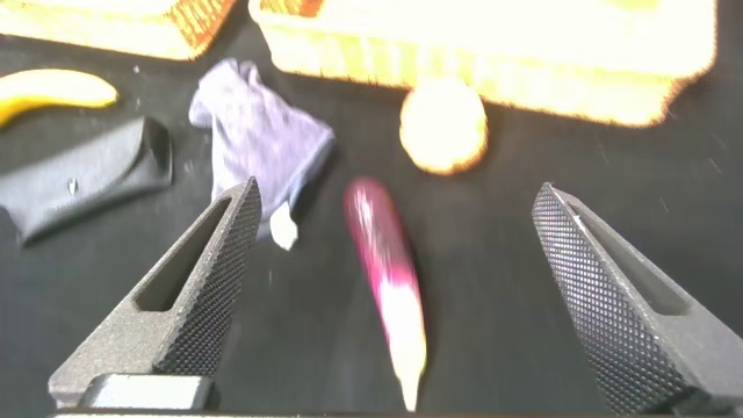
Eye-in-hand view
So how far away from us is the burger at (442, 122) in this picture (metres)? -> The camera is 0.315 m from the burger at (442, 122).
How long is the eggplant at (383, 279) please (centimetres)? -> It's 15.9 cm long.
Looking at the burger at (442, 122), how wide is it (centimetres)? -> The burger at (442, 122): about 7.5 cm.
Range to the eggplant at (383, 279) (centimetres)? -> Close to 27.9 cm.
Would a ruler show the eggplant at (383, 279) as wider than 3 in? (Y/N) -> N.
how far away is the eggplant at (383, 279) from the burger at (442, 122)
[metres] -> About 0.139 m.
